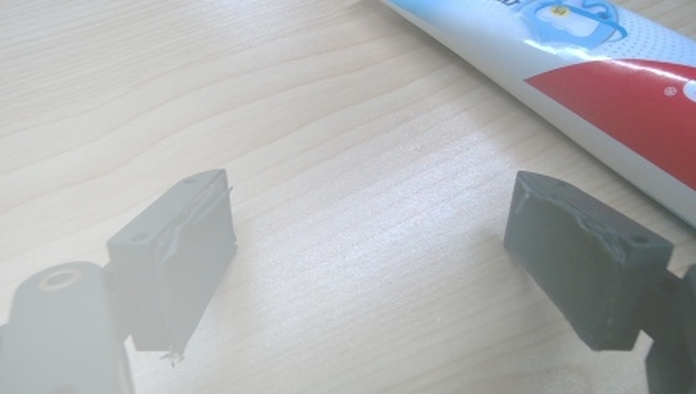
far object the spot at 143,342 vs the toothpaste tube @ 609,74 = the toothpaste tube @ 609,74
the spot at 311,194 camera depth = 11.1cm
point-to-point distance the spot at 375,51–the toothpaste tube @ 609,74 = 7.6cm
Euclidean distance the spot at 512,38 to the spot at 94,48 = 15.0cm
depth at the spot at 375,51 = 13.6cm
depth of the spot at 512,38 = 11.0cm
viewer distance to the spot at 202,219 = 7.6cm
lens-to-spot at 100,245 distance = 10.2cm
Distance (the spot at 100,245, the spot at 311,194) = 6.3cm
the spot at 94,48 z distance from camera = 13.4cm
